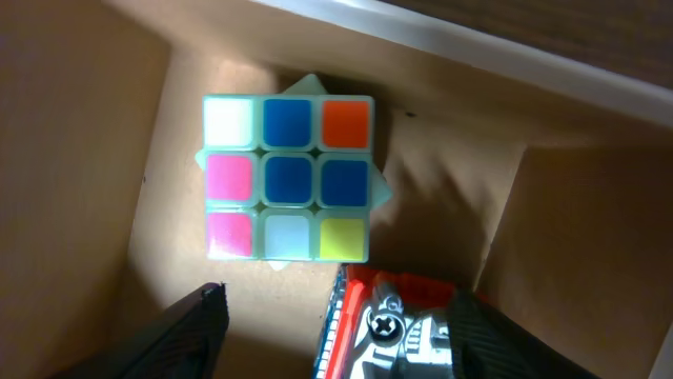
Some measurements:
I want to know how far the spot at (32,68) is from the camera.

Approximately 10.2 cm

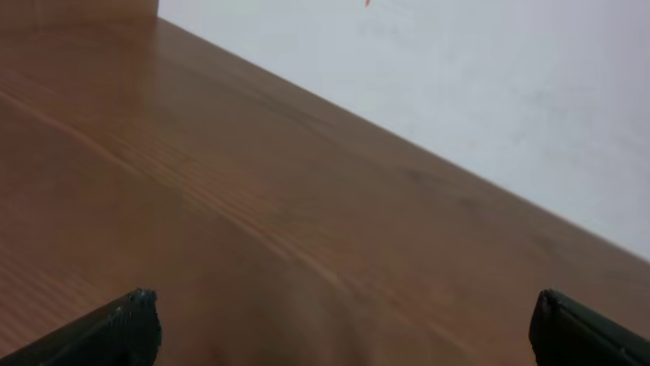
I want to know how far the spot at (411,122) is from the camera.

Approximately 62.3 cm

